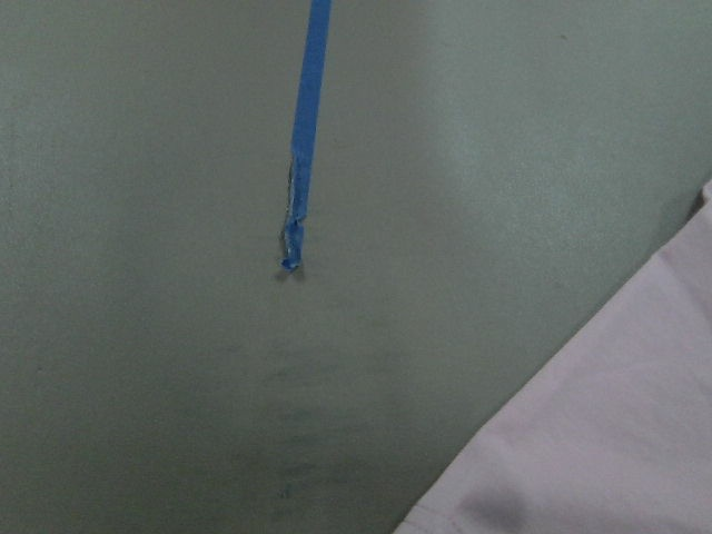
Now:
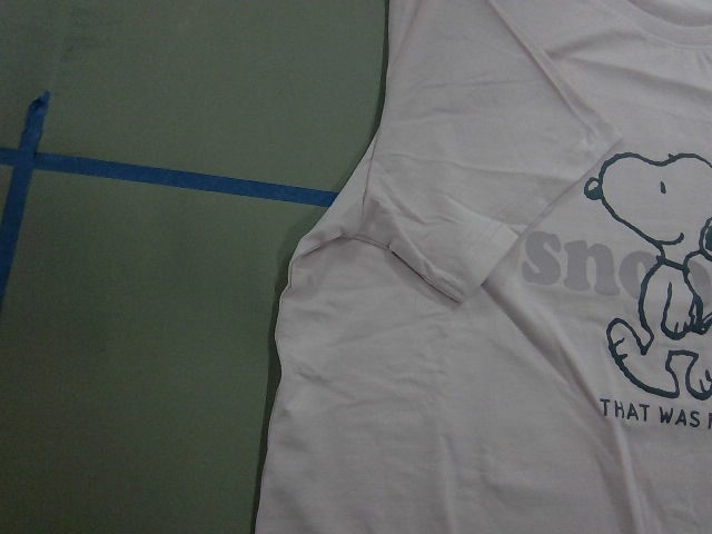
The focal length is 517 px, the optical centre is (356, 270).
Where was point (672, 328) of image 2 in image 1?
out of view
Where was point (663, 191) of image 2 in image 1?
out of view
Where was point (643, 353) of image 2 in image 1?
out of view
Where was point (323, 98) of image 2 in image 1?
out of view
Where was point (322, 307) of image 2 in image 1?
out of view
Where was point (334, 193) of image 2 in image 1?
out of view
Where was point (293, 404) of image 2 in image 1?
out of view
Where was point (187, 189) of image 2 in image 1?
out of view
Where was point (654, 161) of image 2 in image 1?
out of view
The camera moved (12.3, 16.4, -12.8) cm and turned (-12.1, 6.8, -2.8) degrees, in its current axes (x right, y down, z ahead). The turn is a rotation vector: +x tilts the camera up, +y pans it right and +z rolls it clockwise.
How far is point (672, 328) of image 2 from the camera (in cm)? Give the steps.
Same point in image 1: out of view, so can't triangulate
Depth: about 33.6 cm
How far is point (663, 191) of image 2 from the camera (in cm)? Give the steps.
Same point in image 1: out of view, so can't triangulate
Depth: about 35.7 cm
